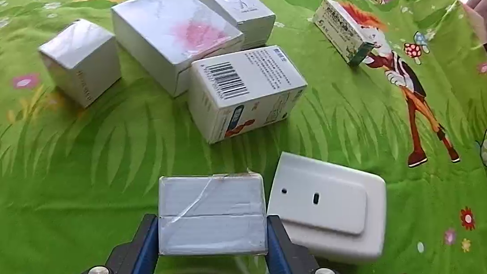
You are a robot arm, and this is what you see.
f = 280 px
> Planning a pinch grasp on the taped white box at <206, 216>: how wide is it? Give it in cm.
I'd put it at 4.4 centimeters.
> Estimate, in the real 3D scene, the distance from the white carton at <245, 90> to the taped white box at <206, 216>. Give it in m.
Estimated: 0.081 meters.
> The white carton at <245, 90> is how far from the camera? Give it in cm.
The depth is 15.8 centimeters.
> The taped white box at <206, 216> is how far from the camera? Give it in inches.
4.4 inches or so.
